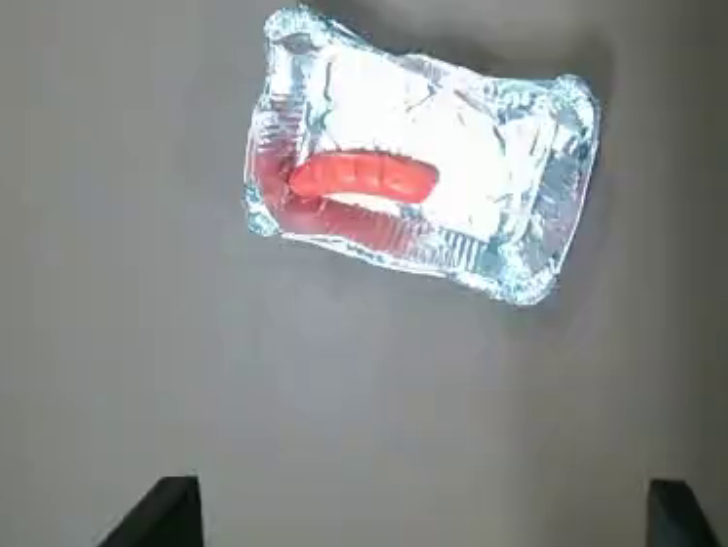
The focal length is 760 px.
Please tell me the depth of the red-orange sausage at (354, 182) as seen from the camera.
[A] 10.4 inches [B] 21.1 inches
B
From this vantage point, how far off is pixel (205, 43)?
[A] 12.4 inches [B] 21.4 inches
B
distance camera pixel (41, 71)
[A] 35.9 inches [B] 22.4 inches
B
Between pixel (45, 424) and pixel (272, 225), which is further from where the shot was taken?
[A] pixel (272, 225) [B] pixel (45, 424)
B
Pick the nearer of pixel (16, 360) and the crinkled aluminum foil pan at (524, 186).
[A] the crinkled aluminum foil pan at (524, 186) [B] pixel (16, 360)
A
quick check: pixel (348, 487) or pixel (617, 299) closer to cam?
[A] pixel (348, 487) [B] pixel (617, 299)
B
